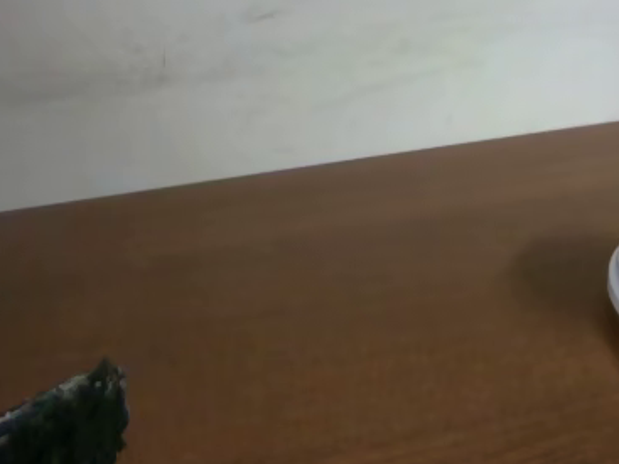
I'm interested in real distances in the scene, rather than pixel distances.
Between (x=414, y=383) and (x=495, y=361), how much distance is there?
0.052 m

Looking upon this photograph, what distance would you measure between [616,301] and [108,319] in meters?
0.360

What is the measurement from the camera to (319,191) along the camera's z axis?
1.860 feet

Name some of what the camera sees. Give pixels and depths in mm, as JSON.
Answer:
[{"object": "pale wall", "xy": [355, 24], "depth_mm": 550}]

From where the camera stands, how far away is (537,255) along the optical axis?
0.406m

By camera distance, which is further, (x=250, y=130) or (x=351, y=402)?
(x=250, y=130)

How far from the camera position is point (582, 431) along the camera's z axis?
0.891ft

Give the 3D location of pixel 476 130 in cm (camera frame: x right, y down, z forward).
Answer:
(19.2, -11.7, 60.7)

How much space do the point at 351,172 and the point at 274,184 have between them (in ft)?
0.277

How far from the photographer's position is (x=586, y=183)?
49.0 cm

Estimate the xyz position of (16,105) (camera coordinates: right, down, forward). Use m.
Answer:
(-0.295, -0.130, 0.596)

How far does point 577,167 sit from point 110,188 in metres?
0.504

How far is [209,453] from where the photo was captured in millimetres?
311

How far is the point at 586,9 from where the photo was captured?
53.6 centimetres

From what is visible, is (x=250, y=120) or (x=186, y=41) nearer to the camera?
(x=186, y=41)

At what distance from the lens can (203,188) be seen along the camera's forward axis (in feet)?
2.041

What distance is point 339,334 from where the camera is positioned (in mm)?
374

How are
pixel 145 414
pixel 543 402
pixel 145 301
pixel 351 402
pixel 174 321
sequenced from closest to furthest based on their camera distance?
pixel 543 402, pixel 351 402, pixel 145 414, pixel 174 321, pixel 145 301
